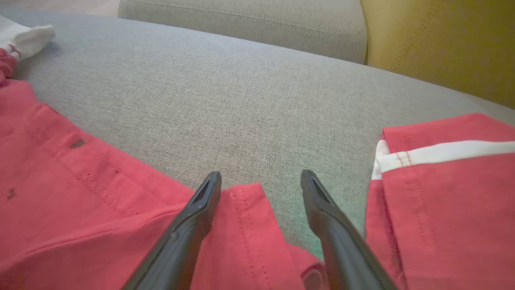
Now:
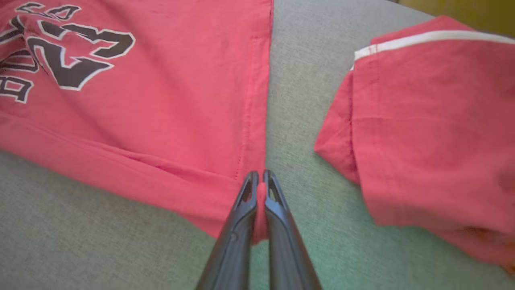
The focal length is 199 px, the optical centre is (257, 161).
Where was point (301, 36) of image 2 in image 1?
[301, 130]
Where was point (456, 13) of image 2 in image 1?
[433, 68]
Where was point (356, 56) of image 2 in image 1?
[382, 166]
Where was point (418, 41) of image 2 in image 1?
[466, 154]
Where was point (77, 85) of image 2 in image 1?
out of view
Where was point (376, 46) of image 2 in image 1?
[408, 156]
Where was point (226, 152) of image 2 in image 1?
out of view
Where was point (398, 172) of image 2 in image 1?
out of view
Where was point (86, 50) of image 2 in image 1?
out of view
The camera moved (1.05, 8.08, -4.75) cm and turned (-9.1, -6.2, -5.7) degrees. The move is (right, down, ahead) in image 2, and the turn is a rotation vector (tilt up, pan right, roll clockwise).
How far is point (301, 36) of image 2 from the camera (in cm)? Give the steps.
In image 1: (301, 130)
Lens distortion: small
Without the rotation = (301, 130) rotated by (9.1, 6.2, 5.7) degrees = (331, 101)
Shift in y = 101 - 36 = 65 px
Pixels from centre = 101 - 161 = -60 px
Depth = (focal length × move down - pixels from centre × move ahead) / shift = (199 × 8.08 - (-60) × (-4.75)) / 65 = (1607.92 - 285) / 65 = 1322.92 / 65 = 20.4 cm
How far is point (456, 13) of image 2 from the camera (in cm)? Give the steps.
In image 1: (433, 68)
Lens distortion: too large to triangulate
Depth ≈ 31.8 cm
